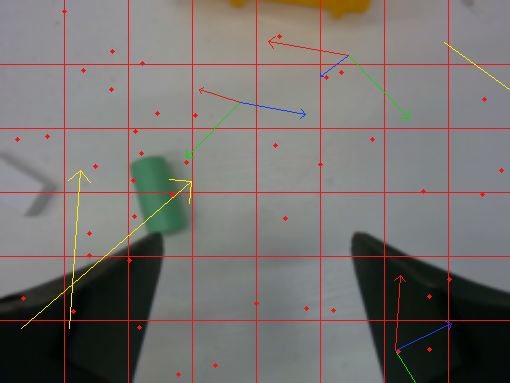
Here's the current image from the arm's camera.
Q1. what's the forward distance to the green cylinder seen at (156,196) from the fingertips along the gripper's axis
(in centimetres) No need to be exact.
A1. 7

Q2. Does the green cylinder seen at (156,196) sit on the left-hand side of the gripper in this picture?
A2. yes

